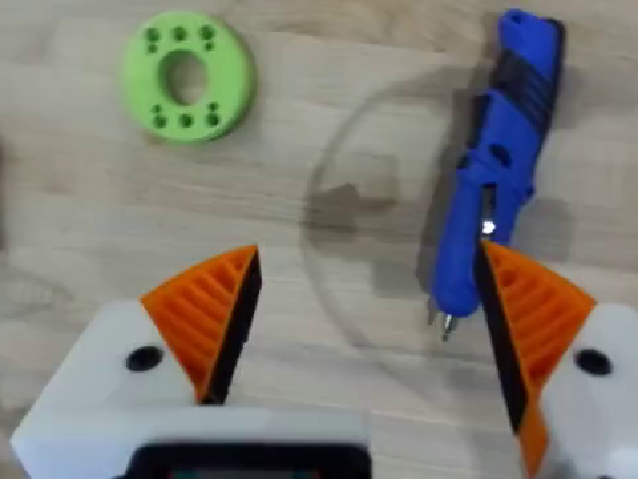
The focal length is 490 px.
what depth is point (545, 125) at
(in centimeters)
Depth: 30.1 centimeters.
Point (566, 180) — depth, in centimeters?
Depth: 33.6 centimeters.
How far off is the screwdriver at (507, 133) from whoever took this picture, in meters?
The camera is 0.300 meters from the screwdriver at (507, 133).
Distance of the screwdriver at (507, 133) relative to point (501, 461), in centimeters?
The distance is about 26.6 centimeters.
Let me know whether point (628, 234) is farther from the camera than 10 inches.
Yes.
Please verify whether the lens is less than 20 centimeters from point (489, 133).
No.
